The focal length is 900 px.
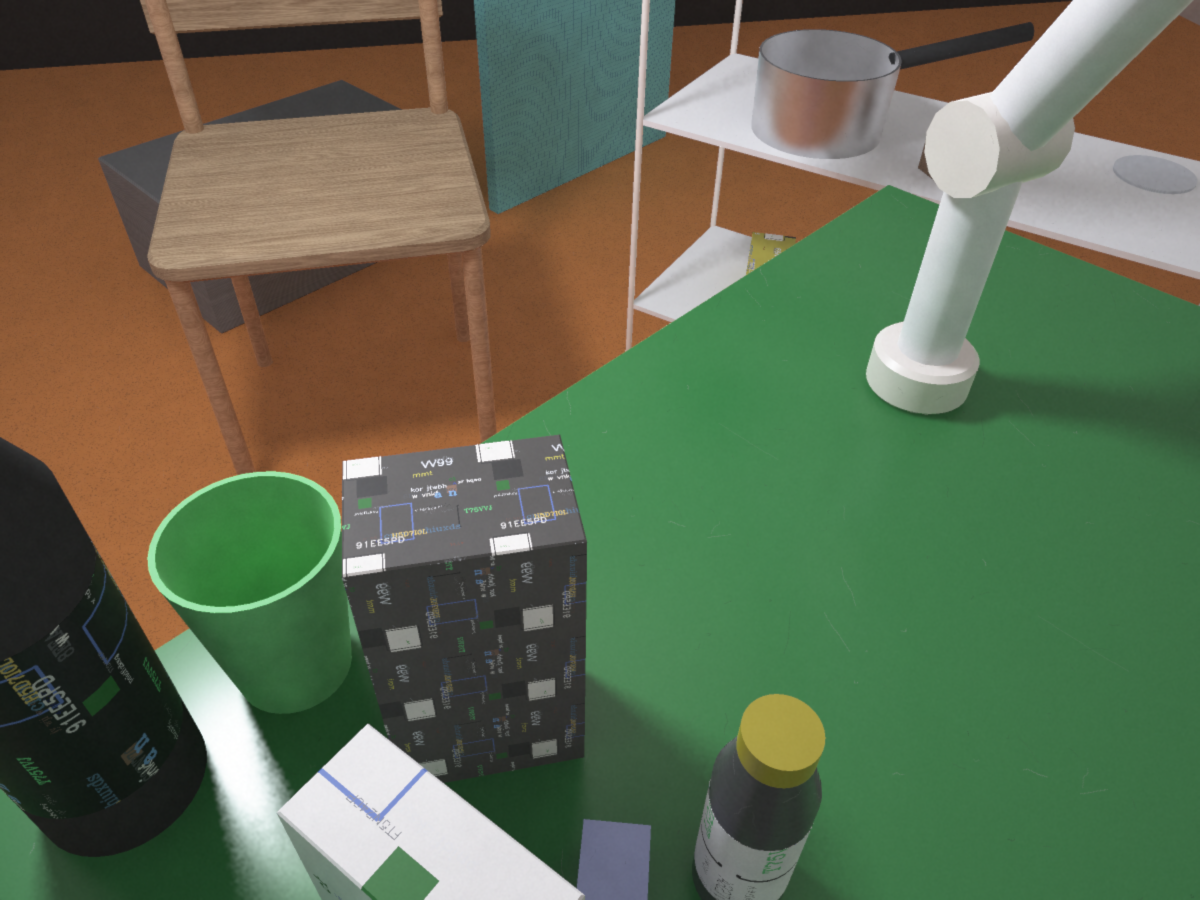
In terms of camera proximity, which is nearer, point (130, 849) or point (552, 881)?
point (552, 881)

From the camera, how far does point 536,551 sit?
33.2 centimetres

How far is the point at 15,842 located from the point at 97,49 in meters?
2.99

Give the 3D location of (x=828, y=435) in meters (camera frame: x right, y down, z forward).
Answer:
(0.159, -0.010, 0.625)

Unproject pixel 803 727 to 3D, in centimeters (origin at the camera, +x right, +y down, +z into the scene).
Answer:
(7.3, 10.0, 32.3)

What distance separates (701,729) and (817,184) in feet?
6.75

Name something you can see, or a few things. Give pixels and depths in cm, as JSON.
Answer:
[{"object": "bottle", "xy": [760, 802], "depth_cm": 32.7}]

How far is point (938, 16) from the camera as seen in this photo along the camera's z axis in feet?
10.56

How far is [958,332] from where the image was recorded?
0.61 m

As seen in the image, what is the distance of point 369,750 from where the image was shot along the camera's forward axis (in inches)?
11.22

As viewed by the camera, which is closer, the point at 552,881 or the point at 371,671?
the point at 552,881

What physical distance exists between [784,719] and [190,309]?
1.08m

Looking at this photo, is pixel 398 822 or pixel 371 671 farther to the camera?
pixel 371 671

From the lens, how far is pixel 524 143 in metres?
2.08

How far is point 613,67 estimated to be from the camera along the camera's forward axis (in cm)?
217.6

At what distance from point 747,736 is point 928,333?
385 mm

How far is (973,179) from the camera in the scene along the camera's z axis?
52.4 cm

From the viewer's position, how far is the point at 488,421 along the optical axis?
142.6 cm
